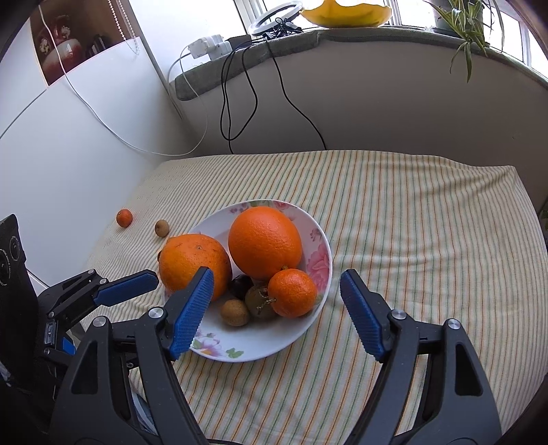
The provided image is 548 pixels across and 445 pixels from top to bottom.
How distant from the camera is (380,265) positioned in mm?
179

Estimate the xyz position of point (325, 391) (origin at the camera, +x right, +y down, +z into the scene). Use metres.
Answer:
(0.040, 0.139, 0.120)

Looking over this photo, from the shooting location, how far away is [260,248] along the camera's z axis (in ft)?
0.54

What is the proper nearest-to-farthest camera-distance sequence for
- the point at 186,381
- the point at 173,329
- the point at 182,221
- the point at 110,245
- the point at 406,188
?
the point at 173,329 → the point at 186,381 → the point at 406,188 → the point at 182,221 → the point at 110,245

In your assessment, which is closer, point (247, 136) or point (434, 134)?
point (434, 134)

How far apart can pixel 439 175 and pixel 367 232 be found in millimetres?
144

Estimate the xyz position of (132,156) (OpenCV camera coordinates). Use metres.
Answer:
(-0.376, -0.155, 0.446)

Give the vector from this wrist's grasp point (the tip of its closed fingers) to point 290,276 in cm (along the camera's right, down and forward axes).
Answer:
(1.0, 0.6, 1.4)

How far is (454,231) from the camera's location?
0.554ft

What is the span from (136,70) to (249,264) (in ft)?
1.99

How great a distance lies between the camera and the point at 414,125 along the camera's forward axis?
13.02 inches

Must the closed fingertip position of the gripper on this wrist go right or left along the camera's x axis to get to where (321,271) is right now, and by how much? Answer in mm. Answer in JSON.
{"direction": "right", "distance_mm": 37}

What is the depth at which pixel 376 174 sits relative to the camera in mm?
258

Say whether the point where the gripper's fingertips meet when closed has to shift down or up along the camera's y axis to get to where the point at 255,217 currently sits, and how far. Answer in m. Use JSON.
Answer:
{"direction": "up", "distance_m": 0.035}

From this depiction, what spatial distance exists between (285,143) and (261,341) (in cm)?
44.7

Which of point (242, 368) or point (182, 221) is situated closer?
point (242, 368)

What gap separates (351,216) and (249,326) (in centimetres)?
15.9

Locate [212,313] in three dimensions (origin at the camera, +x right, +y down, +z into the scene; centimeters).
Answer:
(-6.2, 9.6, 18.6)

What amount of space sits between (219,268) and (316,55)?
1.288 ft

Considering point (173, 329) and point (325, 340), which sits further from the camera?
point (325, 340)

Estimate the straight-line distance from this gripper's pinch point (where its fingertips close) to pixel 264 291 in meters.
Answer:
0.04

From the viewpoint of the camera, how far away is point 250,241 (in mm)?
169

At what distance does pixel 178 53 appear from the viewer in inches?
18.32

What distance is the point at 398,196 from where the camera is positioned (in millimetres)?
224

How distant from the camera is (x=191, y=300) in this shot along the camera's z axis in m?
0.08

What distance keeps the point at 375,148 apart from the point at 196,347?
0.48 m

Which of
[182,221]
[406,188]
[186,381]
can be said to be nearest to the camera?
[186,381]
